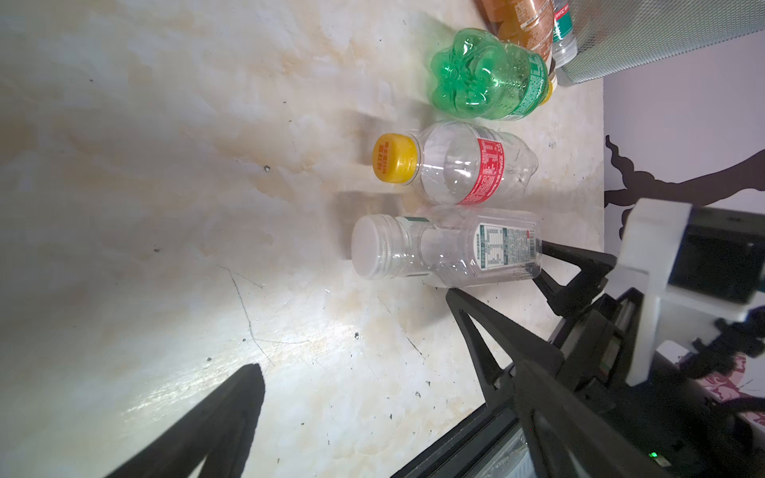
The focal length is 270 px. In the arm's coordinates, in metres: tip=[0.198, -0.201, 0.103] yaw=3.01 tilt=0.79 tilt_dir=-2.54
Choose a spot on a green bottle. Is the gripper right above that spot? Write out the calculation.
Green bottle: pixel (490, 73)
Spot straight below the gripper: (293, 317)
Offset right in the image ≈ 0.132 m
Offset up in the image ≈ 0.167 m
Image right, in the arm's axes = (cos(yaw), sin(yaw)) = (cos(3.01), sin(3.01)) = (-0.991, 0.131)
Image up, in the arm's axes = (-sin(yaw), cos(yaw)) = (-0.131, -0.991)
Move = offset right × image right + offset up × image up = 0.132 × (-0.991, 0.131) + 0.167 × (-0.131, -0.991) = (-0.153, -0.148) m
Target = tip + move = (0.198, -0.201) + (-0.153, -0.148) = (0.045, -0.349) m
Length of the move = √((-0.153)² + (-0.148)²) = 0.213 m
Lined up (within 0.02 m)? 0.213 ≥ 0.02, so no
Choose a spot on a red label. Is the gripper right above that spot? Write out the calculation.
Red label: pixel (492, 153)
Spot straight below the gripper: (293, 317)
Offset right in the image ≈ 0.121 m
Offset up in the image ≈ 0.105 m
Image right, in the arm's axes = (cos(yaw), sin(yaw)) = (cos(3.01), sin(3.01)) = (-0.991, 0.131)
Image up, in the arm's axes = (-sin(yaw), cos(yaw)) = (-0.131, -0.991)
Move = offset right × image right + offset up × image up = 0.121 × (-0.991, 0.131) + 0.105 × (-0.131, -0.991) = (-0.134, -0.088) m
Target = tip + move = (0.198, -0.201) + (-0.134, -0.088) = (0.064, -0.289) m
Length of the move = √((-0.134)² + (-0.088)²) = 0.160 m
Lined up (within 0.02 m)? 0.160 ≥ 0.02, so no
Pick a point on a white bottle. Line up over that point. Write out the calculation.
White bottle: pixel (466, 246)
Spot straight below the gripper: (293, 317)
Offset right in the image ≈ 0.098 m
Offset up in the image ≈ 0.042 m
Image right, in the arm's axes = (cos(yaw), sin(yaw)) = (cos(3.01), sin(3.01)) = (-0.991, 0.131)
Image up, in the arm's axes = (-sin(yaw), cos(yaw)) = (-0.131, -0.991)
Move = offset right × image right + offset up × image up = 0.098 × (-0.991, 0.131) + 0.042 × (-0.131, -0.991) = (-0.103, -0.029) m
Target = tip + move = (0.198, -0.201) + (-0.103, -0.029) = (0.095, -0.230) m
Length of the move = √((-0.103)² + (-0.029)²) = 0.107 m
Lined up before moving (within 0.02 m)? 0.107 ≥ 0.02, so no
